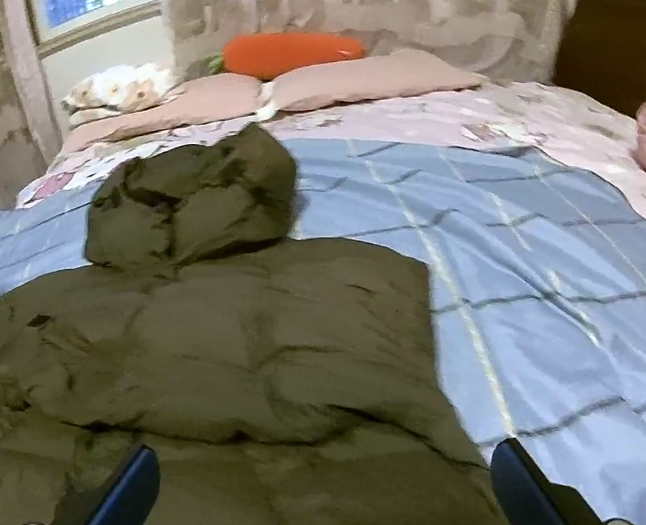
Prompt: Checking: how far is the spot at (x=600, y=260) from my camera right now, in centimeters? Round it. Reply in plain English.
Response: The camera sees the spot at (x=600, y=260) at a depth of 47 cm.

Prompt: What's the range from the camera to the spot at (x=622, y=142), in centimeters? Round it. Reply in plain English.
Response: The camera is separated from the spot at (x=622, y=142) by 90 cm.

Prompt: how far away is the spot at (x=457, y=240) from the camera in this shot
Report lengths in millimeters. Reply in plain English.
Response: The depth of the spot at (x=457, y=240) is 524 mm.

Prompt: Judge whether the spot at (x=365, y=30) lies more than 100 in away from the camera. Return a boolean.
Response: False

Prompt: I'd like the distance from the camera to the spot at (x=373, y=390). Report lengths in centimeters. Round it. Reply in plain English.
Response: From the lens, the spot at (x=373, y=390) is about 28 cm away.

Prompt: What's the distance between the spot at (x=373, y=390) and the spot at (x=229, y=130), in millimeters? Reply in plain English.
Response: The real-world distance between the spot at (x=373, y=390) and the spot at (x=229, y=130) is approximately 956 mm.

